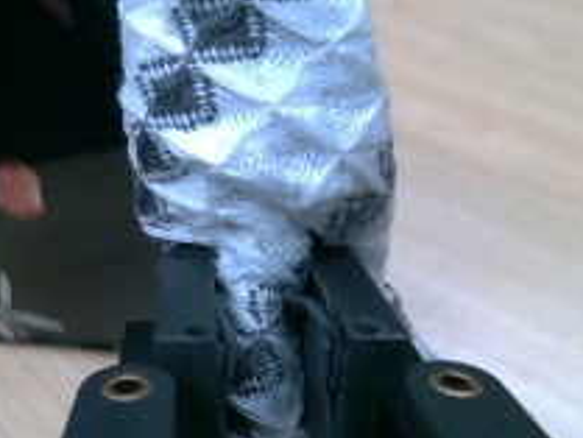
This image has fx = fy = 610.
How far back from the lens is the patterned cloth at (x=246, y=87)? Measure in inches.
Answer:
3.2in
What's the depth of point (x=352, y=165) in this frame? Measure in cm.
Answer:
8.5cm
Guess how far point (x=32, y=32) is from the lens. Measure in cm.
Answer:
12.3cm
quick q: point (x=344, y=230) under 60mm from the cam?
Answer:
nope
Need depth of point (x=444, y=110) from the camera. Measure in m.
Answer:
0.280m
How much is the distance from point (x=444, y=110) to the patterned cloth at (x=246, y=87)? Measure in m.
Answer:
0.215m
